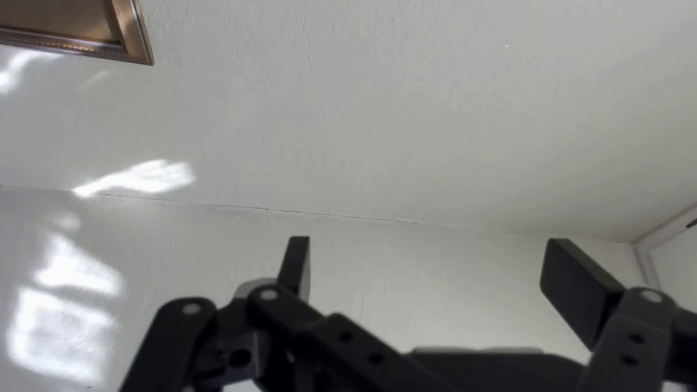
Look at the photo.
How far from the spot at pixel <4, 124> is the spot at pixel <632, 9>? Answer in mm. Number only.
1065

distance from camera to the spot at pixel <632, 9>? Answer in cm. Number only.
59.5

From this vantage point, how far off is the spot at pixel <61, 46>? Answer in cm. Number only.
63.7

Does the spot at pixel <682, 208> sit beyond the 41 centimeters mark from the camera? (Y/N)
Y.

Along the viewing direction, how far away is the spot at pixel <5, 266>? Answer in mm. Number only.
869

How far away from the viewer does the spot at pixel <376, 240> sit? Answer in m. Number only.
1.032

